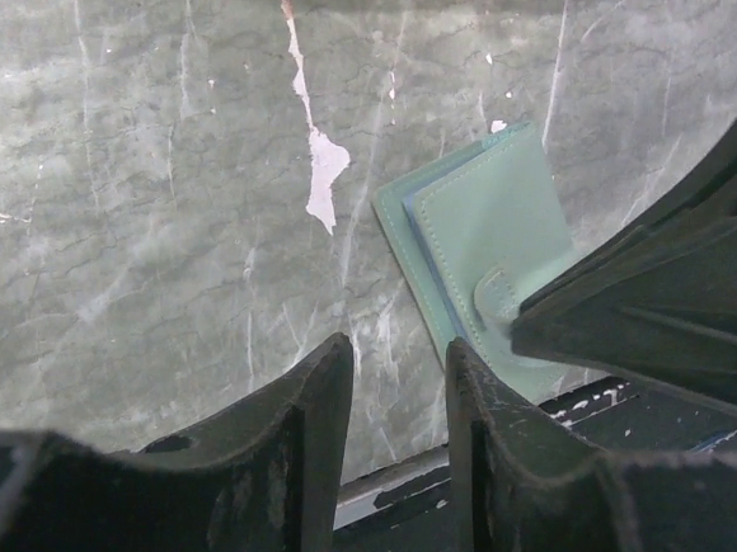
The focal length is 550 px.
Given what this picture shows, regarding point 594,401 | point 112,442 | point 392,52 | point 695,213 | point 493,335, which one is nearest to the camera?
point 695,213

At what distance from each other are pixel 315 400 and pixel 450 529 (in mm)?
181

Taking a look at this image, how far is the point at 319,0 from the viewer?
203 millimetres

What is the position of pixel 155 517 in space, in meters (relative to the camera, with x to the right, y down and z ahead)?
(-0.018, 0.021, 0.048)

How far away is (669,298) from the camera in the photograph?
14.6 cm

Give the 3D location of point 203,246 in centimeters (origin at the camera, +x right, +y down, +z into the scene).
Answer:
(-5.7, -1.0, 19.7)

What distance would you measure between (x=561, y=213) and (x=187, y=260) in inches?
6.37

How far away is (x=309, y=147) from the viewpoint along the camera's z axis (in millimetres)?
207

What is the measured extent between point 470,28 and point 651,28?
0.110 meters

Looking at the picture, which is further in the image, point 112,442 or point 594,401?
point 594,401

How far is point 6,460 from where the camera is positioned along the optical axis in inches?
1.39

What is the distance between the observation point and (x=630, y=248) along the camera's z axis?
0.149 meters

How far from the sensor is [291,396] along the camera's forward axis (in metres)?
0.100

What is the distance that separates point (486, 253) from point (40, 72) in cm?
16.8

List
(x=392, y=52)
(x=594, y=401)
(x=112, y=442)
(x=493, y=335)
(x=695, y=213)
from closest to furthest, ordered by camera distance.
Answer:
(x=695, y=213)
(x=112, y=442)
(x=392, y=52)
(x=493, y=335)
(x=594, y=401)

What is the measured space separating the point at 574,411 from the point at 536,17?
0.191m

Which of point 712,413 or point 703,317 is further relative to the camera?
point 712,413

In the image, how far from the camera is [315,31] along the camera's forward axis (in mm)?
204

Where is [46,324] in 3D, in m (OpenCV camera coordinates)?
(-0.101, 0.015, 0.182)

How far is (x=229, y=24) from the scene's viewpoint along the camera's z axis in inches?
7.60

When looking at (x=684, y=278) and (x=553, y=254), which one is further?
(x=553, y=254)

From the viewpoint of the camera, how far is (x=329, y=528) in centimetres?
11.9

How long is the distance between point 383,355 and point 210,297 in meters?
0.072
